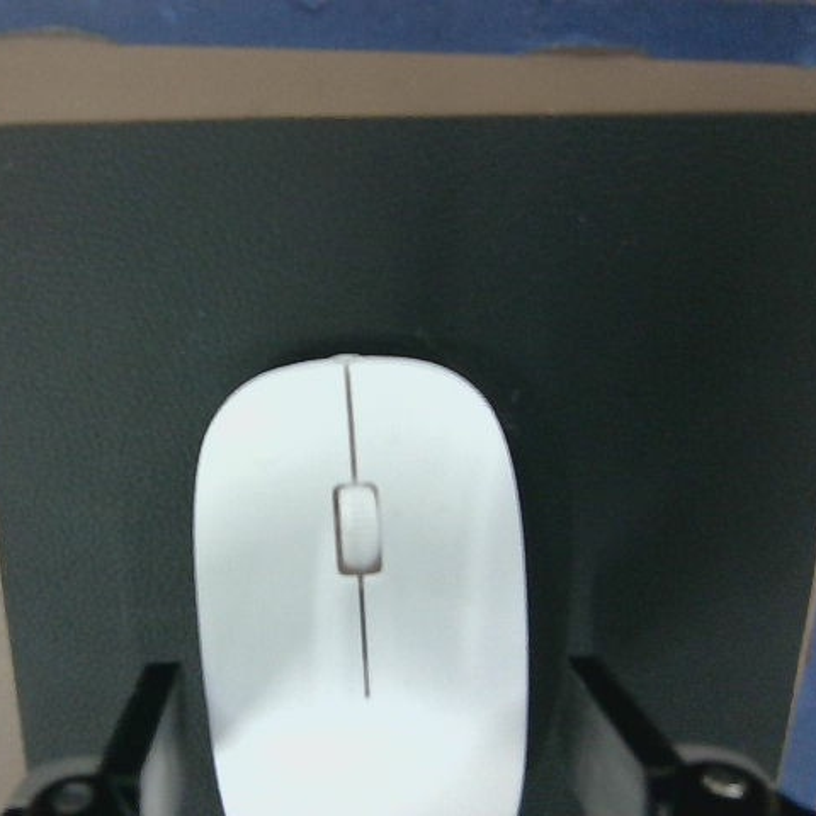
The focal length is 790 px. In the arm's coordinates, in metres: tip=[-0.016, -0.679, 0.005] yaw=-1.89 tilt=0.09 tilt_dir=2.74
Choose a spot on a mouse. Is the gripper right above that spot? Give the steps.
Mouse: at (362, 573)
Spot straight below the gripper: (369, 692)
Offset right in the image: about -0.001 m
Offset up in the image: about 0.033 m
Image right, in the arm's axes = (cos(yaw), sin(yaw)) = (cos(-1.89), sin(-1.89)) = (-0.314, -0.949)
Image up, in the arm's axes = (-sin(yaw), cos(yaw)) = (0.949, -0.314)
Move = offset right * image right + offset up * image up = -0.001 * (-0.314, -0.949) + 0.033 * (0.949, -0.314) = (0.032, -0.009) m
New position = tip + move = (-0.016, -0.679) + (0.032, -0.009) = (0.016, -0.688) m
Length of the move = sqrt(0.032^2 + (-0.009)^2) = 0.033 m
Lined up (within 0.02 m)? 0.033 >= 0.02, so no
